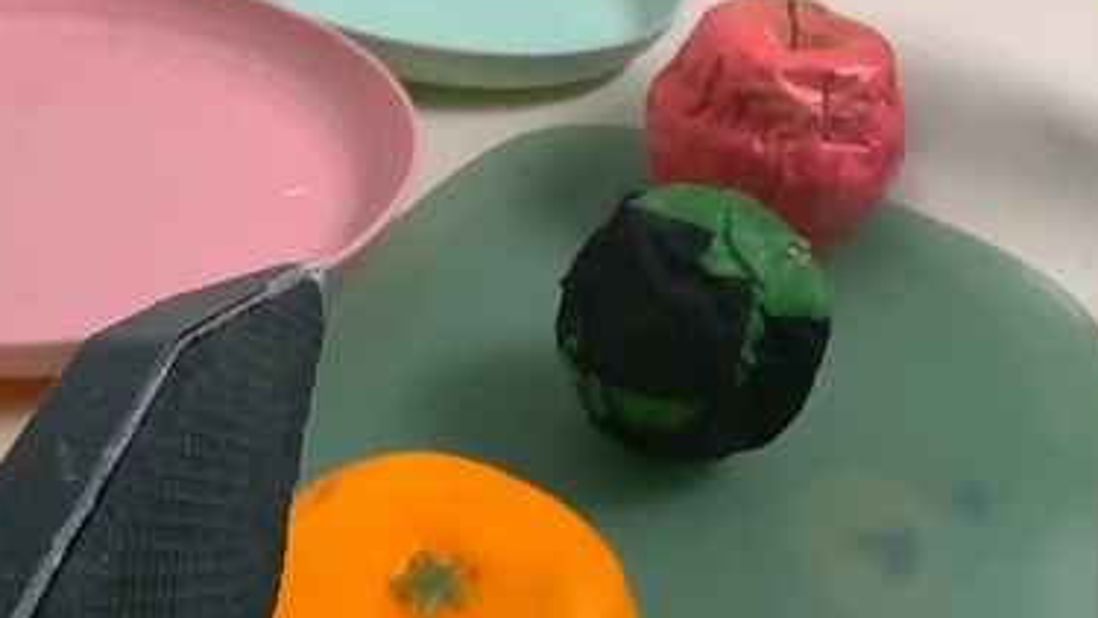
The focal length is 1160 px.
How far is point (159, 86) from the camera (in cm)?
35.5
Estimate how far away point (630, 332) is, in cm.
23.7
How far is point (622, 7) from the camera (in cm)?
48.8
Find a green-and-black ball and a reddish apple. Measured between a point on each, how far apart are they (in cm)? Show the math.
Green-and-black ball: pixel (692, 300), depth ≈ 23.4 cm
Reddish apple: pixel (777, 103), depth ≈ 30.9 cm
Offset across the image ≈ 5.3 cm
Depth offset = 30.9 − 23.4 = 7.5 cm
Distance = √(offset across the image² + depth offset²) = √(5.3² + 7.5²) = 9.2 cm
